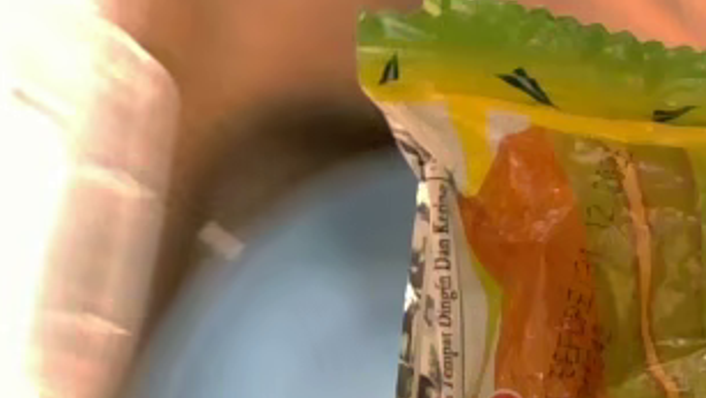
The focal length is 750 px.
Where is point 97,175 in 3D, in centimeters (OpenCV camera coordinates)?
(-8.1, -0.7, 25.2)

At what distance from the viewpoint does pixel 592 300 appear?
0.348ft

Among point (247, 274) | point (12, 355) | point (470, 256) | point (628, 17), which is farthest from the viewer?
point (628, 17)

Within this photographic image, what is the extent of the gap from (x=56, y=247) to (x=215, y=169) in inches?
2.14

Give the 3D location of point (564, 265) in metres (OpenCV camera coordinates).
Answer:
(0.031, 0.010, 0.107)

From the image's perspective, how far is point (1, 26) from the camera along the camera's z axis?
0.844 ft

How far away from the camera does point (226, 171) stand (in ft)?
0.858

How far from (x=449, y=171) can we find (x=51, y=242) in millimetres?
174

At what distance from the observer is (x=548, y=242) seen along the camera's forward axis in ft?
0.351

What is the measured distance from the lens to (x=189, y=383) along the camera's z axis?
0.245 meters

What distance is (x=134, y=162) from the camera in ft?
0.840

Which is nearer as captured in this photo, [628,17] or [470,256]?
[470,256]

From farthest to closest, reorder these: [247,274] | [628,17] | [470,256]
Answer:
1. [628,17]
2. [247,274]
3. [470,256]

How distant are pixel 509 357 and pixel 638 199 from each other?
3.2 centimetres

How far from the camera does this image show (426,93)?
0.109 m

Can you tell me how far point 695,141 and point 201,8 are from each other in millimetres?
203

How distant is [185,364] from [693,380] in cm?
17.7

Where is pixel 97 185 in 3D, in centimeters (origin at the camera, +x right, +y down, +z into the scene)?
(-8.1, -0.4, 25.2)

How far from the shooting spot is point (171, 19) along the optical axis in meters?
0.270

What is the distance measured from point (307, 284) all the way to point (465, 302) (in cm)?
15.8

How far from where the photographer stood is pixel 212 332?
0.249m

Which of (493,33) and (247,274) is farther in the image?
(247,274)

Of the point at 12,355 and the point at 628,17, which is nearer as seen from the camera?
the point at 12,355
